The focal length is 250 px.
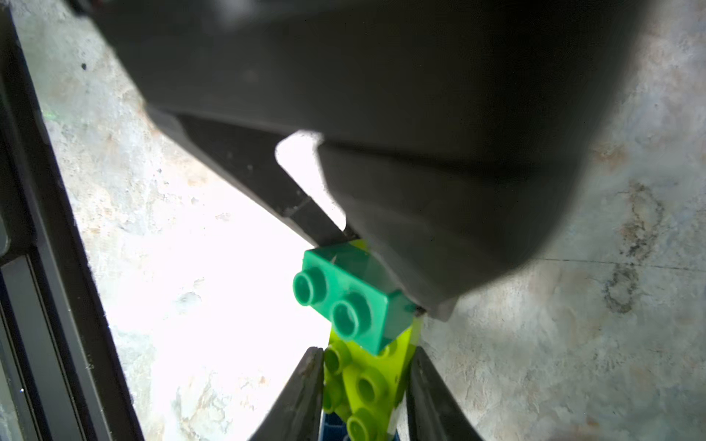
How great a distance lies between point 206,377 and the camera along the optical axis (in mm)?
133

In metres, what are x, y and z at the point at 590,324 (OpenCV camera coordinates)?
(0.105, 0.045, 0.112)

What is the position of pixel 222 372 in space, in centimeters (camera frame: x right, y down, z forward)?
(-7.3, 7.7, 13.2)

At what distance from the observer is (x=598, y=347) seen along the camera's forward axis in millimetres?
112

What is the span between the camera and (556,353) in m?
0.114

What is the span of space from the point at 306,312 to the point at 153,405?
0.335ft

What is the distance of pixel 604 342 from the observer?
11.2cm

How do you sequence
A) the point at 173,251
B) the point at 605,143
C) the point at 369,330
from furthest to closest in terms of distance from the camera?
the point at 173,251
the point at 605,143
the point at 369,330

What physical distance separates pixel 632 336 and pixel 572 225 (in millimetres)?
53

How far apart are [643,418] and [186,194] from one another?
0.240 meters

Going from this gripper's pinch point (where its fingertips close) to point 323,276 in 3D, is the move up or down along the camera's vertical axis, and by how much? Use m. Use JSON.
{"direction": "up", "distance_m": 0.034}

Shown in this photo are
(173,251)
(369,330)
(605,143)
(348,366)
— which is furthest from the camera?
(173,251)

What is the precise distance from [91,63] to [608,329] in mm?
298

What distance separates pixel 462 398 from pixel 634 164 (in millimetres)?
125

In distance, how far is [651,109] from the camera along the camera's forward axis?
0.108 m

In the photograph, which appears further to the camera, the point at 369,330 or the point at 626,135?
the point at 626,135

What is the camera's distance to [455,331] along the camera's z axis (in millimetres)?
118

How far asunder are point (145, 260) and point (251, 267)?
6.3 cm

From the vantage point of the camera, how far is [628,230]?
0.360ft

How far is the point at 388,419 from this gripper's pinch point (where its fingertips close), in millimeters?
20

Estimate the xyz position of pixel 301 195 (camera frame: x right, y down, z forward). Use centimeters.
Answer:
(-1.9, -0.7, 8.1)

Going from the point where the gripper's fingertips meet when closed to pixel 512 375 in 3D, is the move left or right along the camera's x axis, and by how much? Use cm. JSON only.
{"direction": "right", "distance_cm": 7.1}

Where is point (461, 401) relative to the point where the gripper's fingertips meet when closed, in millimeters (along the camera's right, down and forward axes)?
(48, 31, 23)

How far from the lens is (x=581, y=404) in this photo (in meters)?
0.113

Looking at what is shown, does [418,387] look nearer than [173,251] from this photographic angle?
Yes

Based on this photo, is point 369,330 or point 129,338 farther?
point 129,338

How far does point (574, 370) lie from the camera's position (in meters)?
0.113
